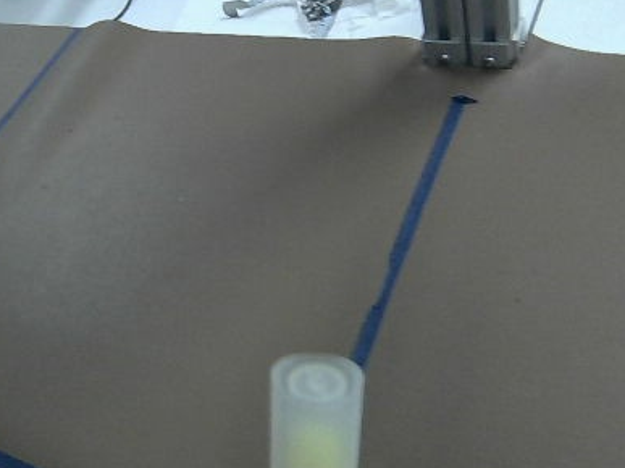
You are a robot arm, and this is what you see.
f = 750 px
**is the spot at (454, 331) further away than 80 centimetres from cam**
nope

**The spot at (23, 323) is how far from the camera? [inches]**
19.6 inches

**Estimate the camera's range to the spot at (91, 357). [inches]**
18.4 inches

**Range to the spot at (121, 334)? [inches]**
18.6 inches

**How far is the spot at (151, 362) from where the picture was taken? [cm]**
45.5 centimetres

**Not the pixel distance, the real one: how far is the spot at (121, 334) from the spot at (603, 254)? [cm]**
29.1 centimetres

